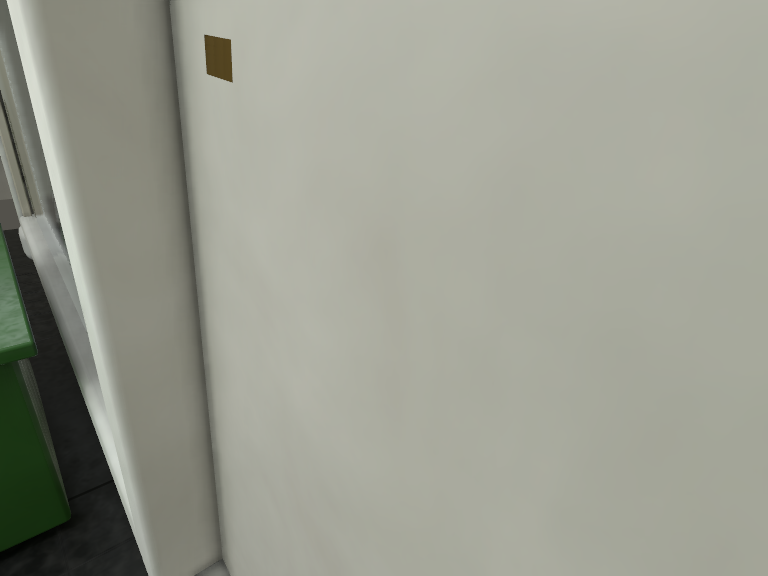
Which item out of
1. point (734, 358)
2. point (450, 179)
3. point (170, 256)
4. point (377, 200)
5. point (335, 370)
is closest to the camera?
point (734, 358)

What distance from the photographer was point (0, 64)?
1763 millimetres

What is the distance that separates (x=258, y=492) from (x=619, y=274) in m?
0.713

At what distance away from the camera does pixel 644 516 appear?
23.1cm

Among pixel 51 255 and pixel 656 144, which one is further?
pixel 51 255

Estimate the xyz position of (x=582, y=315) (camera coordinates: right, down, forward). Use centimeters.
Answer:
(10.3, 1.4, 23.2)

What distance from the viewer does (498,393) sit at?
288 mm

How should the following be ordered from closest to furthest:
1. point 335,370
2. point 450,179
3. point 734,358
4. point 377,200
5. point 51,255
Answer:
point 734,358 → point 450,179 → point 377,200 → point 335,370 → point 51,255

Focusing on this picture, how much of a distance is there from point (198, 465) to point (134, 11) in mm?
799

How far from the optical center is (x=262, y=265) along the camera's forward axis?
0.520m

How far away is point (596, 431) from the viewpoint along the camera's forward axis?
0.791 ft

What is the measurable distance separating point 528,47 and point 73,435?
245.7cm

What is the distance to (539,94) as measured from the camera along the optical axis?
22.2 centimetres

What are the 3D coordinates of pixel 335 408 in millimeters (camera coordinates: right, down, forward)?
(-51, 126, 465)

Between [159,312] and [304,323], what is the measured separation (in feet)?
1.208

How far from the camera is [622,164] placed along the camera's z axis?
200 mm

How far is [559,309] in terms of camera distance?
0.790 ft

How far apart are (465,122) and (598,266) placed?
11.1cm

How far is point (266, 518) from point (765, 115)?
80.8cm

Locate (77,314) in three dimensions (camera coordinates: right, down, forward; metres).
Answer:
(-1.217, 0.105, 1.772)

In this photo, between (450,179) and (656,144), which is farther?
(450,179)

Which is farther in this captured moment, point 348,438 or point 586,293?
point 348,438

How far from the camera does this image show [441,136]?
0.275 metres
